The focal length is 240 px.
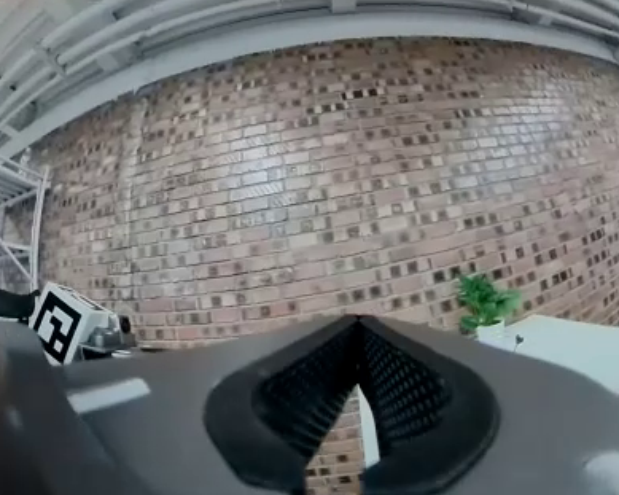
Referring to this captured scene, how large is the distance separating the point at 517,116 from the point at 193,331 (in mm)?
1879

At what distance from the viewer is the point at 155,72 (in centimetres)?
117.6

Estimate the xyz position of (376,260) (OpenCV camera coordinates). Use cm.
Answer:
(25.5, 5.4, 90.7)

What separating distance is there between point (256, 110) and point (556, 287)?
1660 mm

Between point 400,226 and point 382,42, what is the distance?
3.489 ft

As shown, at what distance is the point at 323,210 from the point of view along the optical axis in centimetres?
95.3

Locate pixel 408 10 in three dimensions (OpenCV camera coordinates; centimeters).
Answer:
(56.0, -150.1, 97.3)

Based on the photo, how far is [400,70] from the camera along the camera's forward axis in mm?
952

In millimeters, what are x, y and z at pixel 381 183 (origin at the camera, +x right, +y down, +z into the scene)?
(290, -259, 925)

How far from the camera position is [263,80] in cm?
105.9

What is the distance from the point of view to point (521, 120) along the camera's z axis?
825 millimetres

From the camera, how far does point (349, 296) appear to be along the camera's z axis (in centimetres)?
91.3

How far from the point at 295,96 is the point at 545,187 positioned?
1.33m

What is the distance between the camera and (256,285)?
971 mm

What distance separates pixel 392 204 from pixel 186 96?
1226 mm

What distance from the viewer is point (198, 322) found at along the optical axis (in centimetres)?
99.8

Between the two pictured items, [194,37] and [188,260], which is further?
[194,37]

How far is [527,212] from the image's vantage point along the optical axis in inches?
31.60

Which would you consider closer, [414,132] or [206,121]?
[414,132]

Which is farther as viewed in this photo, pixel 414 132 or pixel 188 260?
pixel 188 260

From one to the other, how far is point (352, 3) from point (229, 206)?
137.7cm
